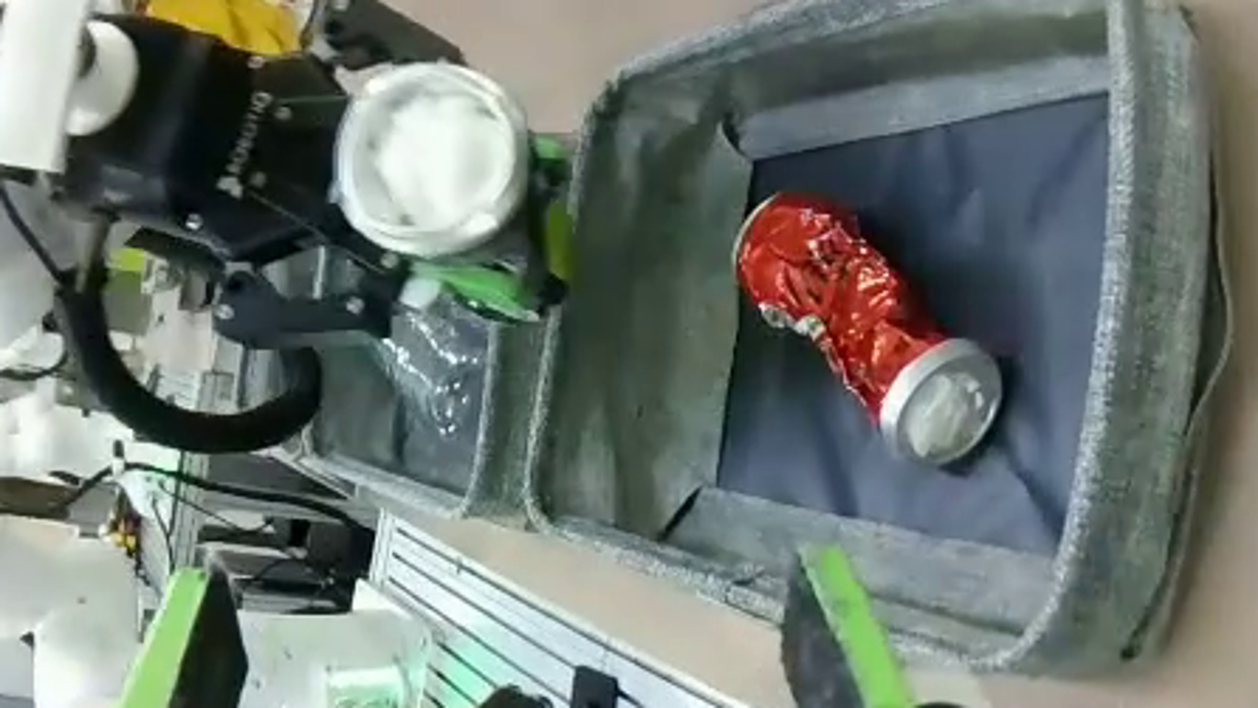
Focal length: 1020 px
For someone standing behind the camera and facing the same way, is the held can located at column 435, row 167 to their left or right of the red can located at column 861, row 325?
left

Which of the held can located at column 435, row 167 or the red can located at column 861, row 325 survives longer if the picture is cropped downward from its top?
the red can

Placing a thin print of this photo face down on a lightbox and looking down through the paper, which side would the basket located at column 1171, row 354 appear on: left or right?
left

